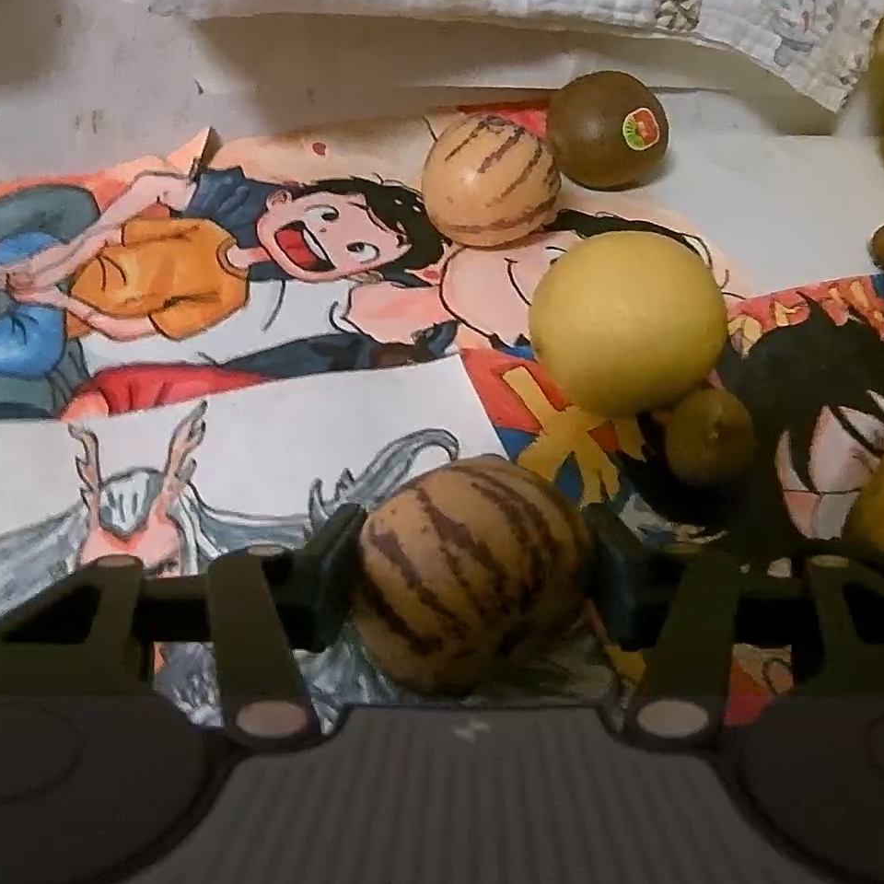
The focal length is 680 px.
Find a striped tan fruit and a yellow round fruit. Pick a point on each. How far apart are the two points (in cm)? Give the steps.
Striped tan fruit: pixel (473, 566), depth: about 11.9 cm
Yellow round fruit: pixel (627, 317), depth: about 18.3 cm
Gap across the image: about 6.4 cm
Depth gap = 18.3 - 11.9 = 6.4 cm
Distance = sqrt(gap across the image^2 + depth gap^2) = sqrt(6.4^2 + 6.4^2) = 9.1 cm
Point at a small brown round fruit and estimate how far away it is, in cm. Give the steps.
Pixel: (708, 433)
Edges: (699, 390), (718, 483)
Apparent size = sqrt((718 - 699)^2 + (483 - 390)^2) = 95 px
Physical size: about 2.7 cm
Depth = focal length * physical size / apparent size = 680 * 2.7 / 95 = 19.3 cm
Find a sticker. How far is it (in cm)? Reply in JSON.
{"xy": [642, 130], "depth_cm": 29.6}
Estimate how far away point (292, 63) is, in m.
0.264
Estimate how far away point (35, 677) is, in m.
0.057
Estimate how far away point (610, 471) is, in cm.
19.6
